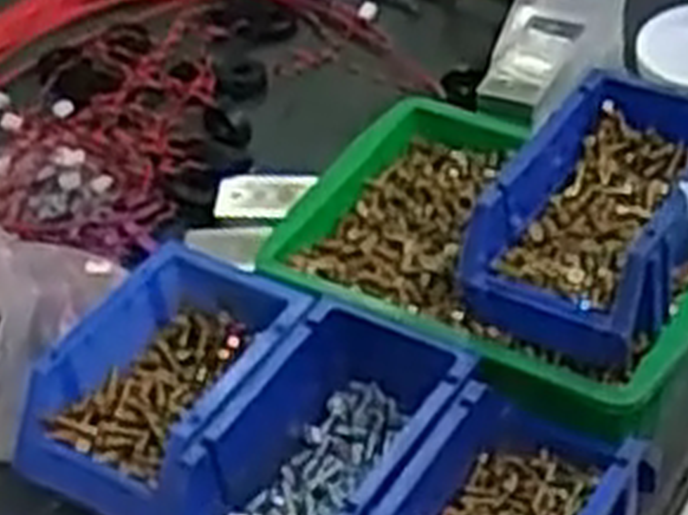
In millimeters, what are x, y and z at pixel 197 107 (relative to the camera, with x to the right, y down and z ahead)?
(-100, -102, 1029)

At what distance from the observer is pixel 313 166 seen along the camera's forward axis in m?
1.001

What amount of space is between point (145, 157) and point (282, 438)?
9.97 inches

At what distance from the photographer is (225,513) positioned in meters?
0.776

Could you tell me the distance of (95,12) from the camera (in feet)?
3.818

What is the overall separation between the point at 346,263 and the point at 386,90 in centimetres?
21.4

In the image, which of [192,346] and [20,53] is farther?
[20,53]

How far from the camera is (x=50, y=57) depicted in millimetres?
1114

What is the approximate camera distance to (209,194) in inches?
38.91

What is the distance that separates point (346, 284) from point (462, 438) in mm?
125

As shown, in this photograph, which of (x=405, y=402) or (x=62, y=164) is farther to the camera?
(x=62, y=164)

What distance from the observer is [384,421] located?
83.0 centimetres

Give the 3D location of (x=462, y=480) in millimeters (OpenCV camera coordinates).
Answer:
(62, 117, 767)

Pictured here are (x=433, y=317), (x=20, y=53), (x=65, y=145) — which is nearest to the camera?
(x=433, y=317)

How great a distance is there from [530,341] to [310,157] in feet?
0.914

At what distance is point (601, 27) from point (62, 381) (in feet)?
1.581

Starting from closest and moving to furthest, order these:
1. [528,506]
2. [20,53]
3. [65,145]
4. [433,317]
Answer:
[528,506] → [433,317] → [65,145] → [20,53]

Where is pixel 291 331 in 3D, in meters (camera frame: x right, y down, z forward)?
(-0.028, 0.041, 0.815)

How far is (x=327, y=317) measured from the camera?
0.817 metres

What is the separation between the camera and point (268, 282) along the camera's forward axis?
33.05 inches

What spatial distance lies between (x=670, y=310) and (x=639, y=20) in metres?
0.361

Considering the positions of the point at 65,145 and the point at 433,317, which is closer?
the point at 433,317

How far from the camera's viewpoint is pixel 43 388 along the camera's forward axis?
0.806 meters
